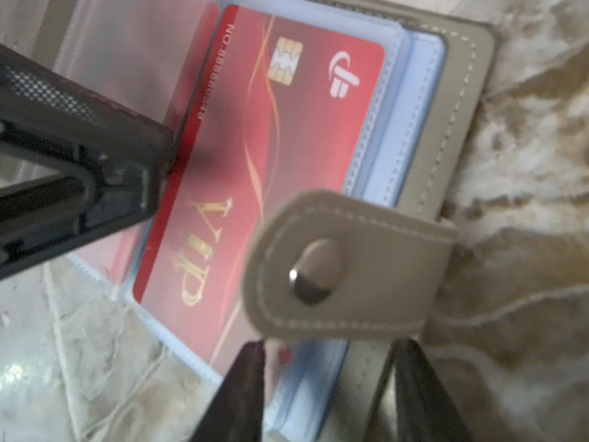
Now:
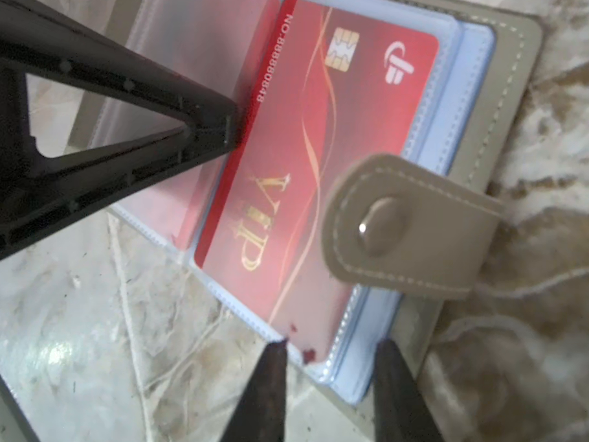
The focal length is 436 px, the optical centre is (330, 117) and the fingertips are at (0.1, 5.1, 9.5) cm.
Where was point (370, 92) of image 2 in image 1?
[315, 107]
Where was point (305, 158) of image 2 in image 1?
[248, 180]
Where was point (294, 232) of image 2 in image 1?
[238, 262]
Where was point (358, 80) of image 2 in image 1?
[302, 94]
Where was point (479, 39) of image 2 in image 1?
[430, 50]
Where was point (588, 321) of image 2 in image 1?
[547, 350]
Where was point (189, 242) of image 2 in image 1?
[125, 275]
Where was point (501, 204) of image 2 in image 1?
[455, 228]
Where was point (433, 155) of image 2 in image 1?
[383, 176]
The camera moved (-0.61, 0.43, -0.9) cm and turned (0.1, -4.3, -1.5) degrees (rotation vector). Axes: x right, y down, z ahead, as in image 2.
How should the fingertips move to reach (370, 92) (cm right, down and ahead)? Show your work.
Same point in image 1: (315, 107)
Lens distortion: small
With the camera's turn undone = (315, 107) rotated by (-0.1, 4.3, 1.5) degrees = (348, 108)
Parallax in x = 348 − 370 = -22 px
Pixels from centre = 348 − 330 = 18 px
Depth = (focal length × move right − pixels from centre × move ahead) / parallax = (436 × (-0.61) − 18 × (-0.9)) / (-22) = (-265.96 − (-16.2)) / (-22) = -249.76 / (-22) = 11.4 cm
Right of the camera = (x − centre x) × depth / focal length = (370 − 330) × 11.4 / 436 = 1.0 cm
Down from the camera = (y − centre y) × depth / focal length = (92 − 117) × 11.4 / 436 = -0.7 cm
From the fingertips = (right, down, depth) − fingertips = (1.0, -0.7, 11.4) − (0.1, 5.1, 9.5) = (0.9, -5.8, 1.9) cm
If I closed now, would that point be between the fingertips? no
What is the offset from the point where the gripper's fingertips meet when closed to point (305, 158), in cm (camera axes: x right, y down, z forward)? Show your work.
Same point in image 1: (248, 180)
Lens distortion: small
With the camera's turn undone = (248, 180) rotated by (-0.1, 4.3, 1.5) degrees = (280, 178)
Parallax in x = 280 − 305 = -25 px
Pixels from centre = 280 − 330 = -50 px
Depth = (focal length × move right − pixels from centre × move ahead) / parallax = (436 × (-0.61) − (-50) × (-0.9)) / (-25) = (-265.96 − 45) / (-25) = -310.96 / (-25) = 12.4 cm
Right of the camera = (x − centre x) × depth / focal length = (305 − 330) × 12.4 / 436 = -0.7 cm
Down from the camera = (y − centre y) × depth / focal length = (158 − 117) × 12.4 / 436 = 1.2 cm
From the fingertips = (right, down, depth) − fingertips = (-0.7, 1.2, 12.4) − (0.1, 5.1, 9.5) = (-0.8, -3.9, 2.9) cm
If I closed now, would that point be between the fingertips? no
